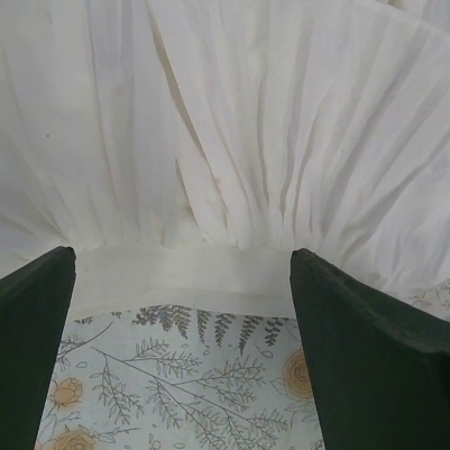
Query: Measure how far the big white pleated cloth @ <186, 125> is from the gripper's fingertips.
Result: about 12.8 centimetres
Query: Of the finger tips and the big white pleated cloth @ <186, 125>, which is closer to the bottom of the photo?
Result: the finger tips
